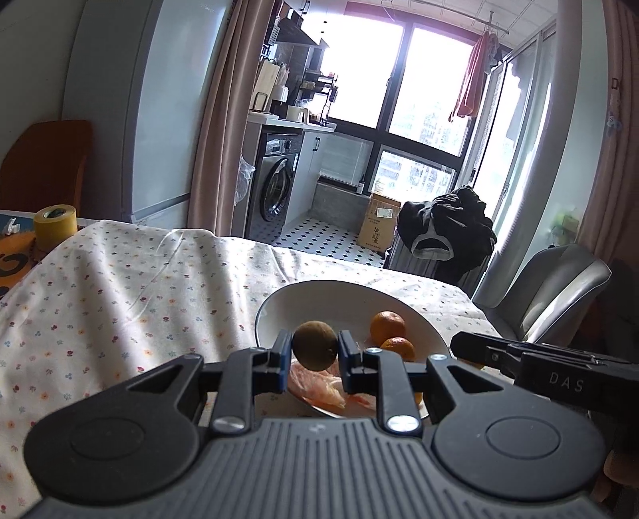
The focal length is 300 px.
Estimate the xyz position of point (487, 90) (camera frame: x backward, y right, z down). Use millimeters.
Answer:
(-1696, 1319, -1343)

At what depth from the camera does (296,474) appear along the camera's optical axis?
1.76 inches

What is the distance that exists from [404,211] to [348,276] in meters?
0.843

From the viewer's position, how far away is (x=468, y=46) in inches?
73.37

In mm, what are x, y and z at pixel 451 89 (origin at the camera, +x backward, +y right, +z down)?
(-2116, 1215, -1588)

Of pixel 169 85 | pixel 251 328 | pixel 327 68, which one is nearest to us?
pixel 251 328

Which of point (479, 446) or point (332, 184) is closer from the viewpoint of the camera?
point (479, 446)

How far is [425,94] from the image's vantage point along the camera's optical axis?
2235mm

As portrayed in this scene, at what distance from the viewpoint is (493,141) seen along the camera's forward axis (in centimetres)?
173.0

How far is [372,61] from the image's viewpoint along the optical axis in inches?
89.58

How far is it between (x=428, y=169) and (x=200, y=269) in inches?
104.56

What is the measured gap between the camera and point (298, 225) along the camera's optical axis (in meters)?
2.641

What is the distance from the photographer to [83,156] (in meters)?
0.691

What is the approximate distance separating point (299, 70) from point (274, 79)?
1.203m

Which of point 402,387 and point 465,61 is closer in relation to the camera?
point 402,387

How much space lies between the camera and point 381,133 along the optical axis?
253.3 cm

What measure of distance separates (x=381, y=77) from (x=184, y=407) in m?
2.960

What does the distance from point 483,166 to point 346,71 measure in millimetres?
1579

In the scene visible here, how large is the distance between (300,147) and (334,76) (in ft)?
3.320

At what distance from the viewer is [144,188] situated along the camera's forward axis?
0.853 metres

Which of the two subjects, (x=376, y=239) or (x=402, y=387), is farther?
(x=376, y=239)

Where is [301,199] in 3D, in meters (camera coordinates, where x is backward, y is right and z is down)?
(-2.511, -0.122, -0.574)

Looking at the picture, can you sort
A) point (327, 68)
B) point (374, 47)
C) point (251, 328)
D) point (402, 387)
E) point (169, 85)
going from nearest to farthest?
1. point (402, 387)
2. point (251, 328)
3. point (169, 85)
4. point (374, 47)
5. point (327, 68)
